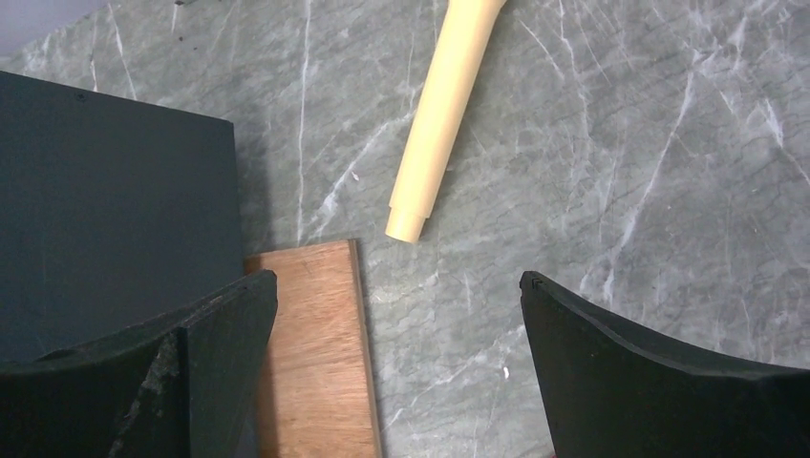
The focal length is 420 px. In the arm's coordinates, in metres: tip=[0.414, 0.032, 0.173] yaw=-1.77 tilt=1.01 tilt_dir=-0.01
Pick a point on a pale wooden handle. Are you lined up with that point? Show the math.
Pale wooden handle: at (444, 105)
Where the gripper would land if lowered straight down: (470, 276)
Offset right in the picture ≈ -0.011 m
Offset up in the picture ≈ 0.119 m
Picture right, in the arm's axes = (cos(yaw), sin(yaw)) = (cos(-1.77), sin(-1.77)) = (-0.198, -0.980)
Picture up, in the arm's axes = (-sin(yaw), cos(yaw)) = (0.980, -0.198)
Move = offset right × picture right + offset up × picture up = -0.011 × (-0.198, -0.980) + 0.119 × (0.980, -0.198) = (0.119, -0.013) m
Goal = tip + move = (0.414, 0.032) + (0.119, -0.013) = (0.533, 0.019) m
Length of the move = √(0.119² + (-0.013)²) = 0.120 m
Lined up (within 0.02 m)? 0.120 ≥ 0.02, so no
